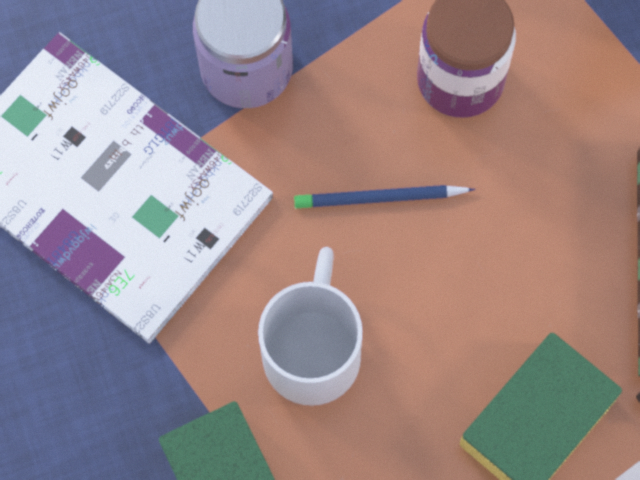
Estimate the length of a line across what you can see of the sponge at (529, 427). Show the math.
True size ≈ 10.8 cm
Edges: (492, 472), (587, 360)
Size in the image = sqrt((587 - 492)^2 + (472 - 360)^2) = 147 px
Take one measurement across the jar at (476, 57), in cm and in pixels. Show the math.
True size ≈ 6.7 cm
Edges: (420, 51), (509, 62)
Size in the image = sqrt((509 - 420)^2 + (62 - 51)^2) = 90 px
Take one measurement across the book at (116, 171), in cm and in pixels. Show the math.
True size ≈ 15.0 cm
Edges: (46, 261), (164, 111)
Size in the image = sqrt((164 - 46)^2 + (261 - 111)^2) = 191 px
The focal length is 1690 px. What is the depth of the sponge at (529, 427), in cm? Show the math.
Depth = focal length * true size / size in the image = 1690 * 10.8 / 147 = 124.2 cm
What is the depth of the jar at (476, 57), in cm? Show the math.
Depth = focal length * true size / size in the image = 1690 * 6.7 / 90 = 125.8 cm
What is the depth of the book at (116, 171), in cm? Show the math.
Depth = focal length * true size / size in the image = 1690 * 15.0 / 191 = 132.7 cm
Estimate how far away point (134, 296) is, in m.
1.277
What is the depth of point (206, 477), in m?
1.209
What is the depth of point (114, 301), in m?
1.276
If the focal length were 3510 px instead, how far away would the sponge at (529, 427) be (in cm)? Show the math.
Depth = focal length * true size / size in the image = 3510 * 10.8 / 147 = 257.9 cm
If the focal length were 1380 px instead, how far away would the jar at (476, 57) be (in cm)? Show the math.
Depth = focal length * true size / size in the image = 1380 * 6.7 / 90 = 102.7 cm
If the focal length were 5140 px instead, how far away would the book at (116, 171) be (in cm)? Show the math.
Depth = focal length * true size / size in the image = 5140 * 15.0 / 191 = 403.7 cm
